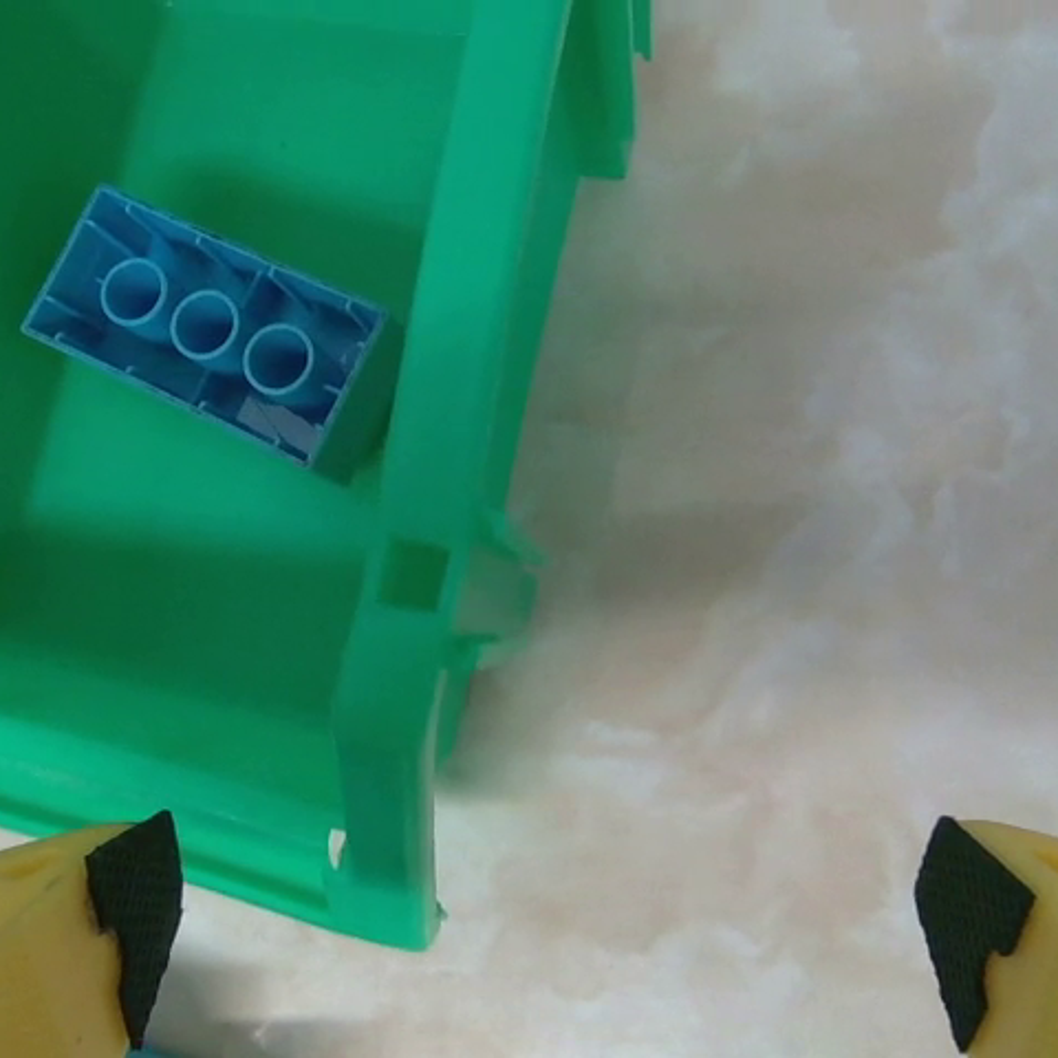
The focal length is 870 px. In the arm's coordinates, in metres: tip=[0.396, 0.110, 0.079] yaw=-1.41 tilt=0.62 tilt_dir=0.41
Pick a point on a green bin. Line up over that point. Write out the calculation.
Green bin: pixel (477, 441)
Going straight down, the gripper lands at: (608, 782)
Gap right in the image ≈ -0.007 m
Gap up in the image ≈ 0.046 m
Image right, in the arm's axes = (cos(yaw), sin(yaw)) = (cos(-1.41), sin(-1.41)) = (0.160, -0.987)
Image up, in the arm's axes = (-sin(yaw), cos(yaw)) = (0.987, 0.160)
Move = gap right * image right + gap up * image up = -0.007 * (0.160, -0.987) + 0.046 * (0.987, 0.160) = (0.044, 0.014) m
New position = tip + move = (0.396, 0.110) + (0.044, 0.014) = (0.440, 0.124) m
Distance to move = sqrt(0.044^2 + 0.014^2) = 0.046 m
Already lined up (within 0.02 m)? 0.046 >= 0.02, so no
